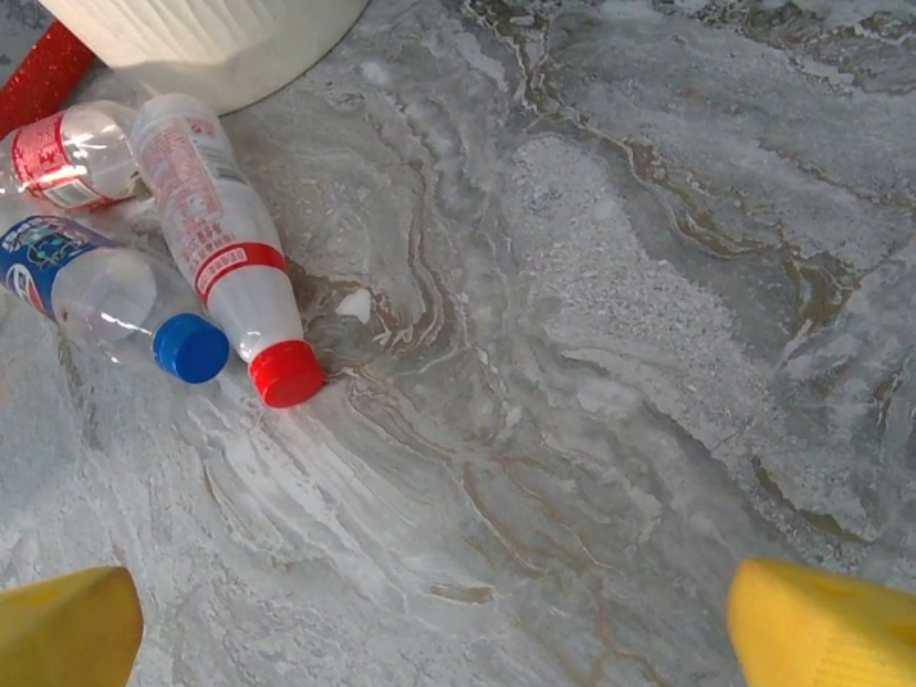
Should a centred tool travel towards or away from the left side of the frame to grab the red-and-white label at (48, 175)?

Towards.

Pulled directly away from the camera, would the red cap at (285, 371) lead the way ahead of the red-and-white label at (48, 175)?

No.

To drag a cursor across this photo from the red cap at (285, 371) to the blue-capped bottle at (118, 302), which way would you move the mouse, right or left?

Left.

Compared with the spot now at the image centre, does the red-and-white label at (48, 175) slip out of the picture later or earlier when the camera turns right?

Earlier.

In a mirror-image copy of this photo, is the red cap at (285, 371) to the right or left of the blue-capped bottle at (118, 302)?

Left.

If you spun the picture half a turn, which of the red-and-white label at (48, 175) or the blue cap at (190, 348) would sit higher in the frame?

The blue cap.

